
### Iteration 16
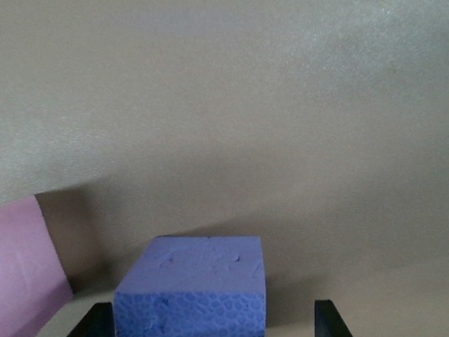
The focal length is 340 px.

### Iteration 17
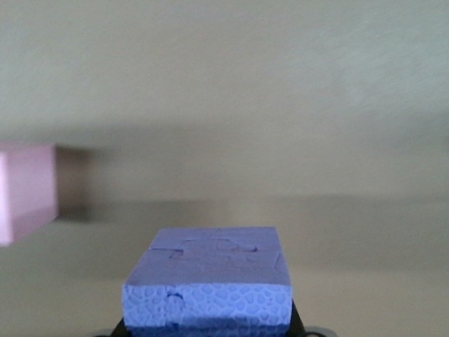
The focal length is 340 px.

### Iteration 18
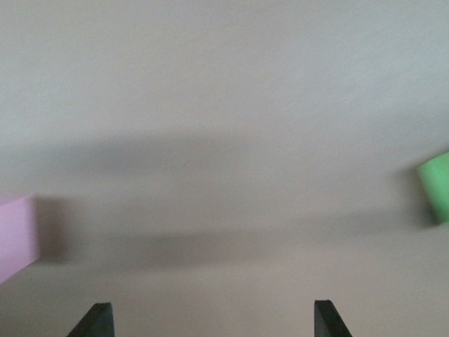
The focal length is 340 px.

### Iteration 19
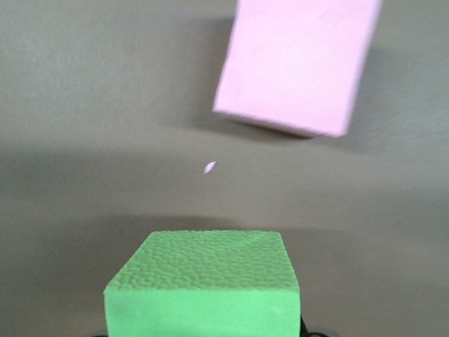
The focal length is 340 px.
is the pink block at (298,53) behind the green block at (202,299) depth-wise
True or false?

true

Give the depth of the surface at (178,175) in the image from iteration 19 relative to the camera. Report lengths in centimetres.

21.8 cm

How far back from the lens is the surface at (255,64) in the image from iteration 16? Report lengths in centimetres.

17.0 cm

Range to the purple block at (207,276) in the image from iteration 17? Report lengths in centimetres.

12.2 cm

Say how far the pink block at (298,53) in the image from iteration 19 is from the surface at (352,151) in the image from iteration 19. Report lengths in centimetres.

8.5 cm

